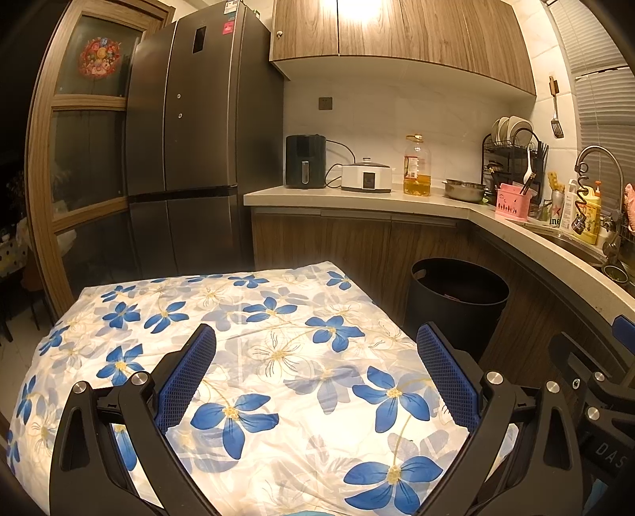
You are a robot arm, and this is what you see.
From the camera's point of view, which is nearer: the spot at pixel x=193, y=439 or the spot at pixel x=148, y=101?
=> the spot at pixel x=193, y=439
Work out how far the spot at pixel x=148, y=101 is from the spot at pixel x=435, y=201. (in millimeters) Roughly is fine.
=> 1469 mm
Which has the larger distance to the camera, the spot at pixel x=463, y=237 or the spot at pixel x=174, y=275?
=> the spot at pixel x=174, y=275
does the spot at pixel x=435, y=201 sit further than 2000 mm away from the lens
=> no
